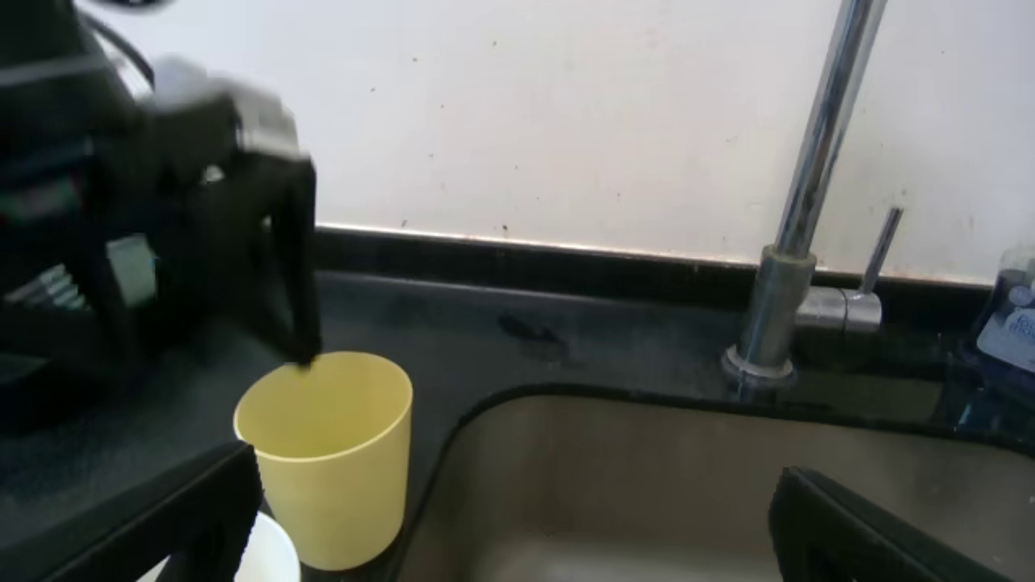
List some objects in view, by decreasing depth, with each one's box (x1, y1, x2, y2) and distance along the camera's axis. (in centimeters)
metal sink: [399, 396, 1035, 582]; 42.5 cm
clear plastic bottle: [975, 246, 1035, 373]; 40.3 cm
chrome faucet: [723, 0, 902, 388]; 37.3 cm
yellow cup: [234, 352, 412, 571]; 27.8 cm

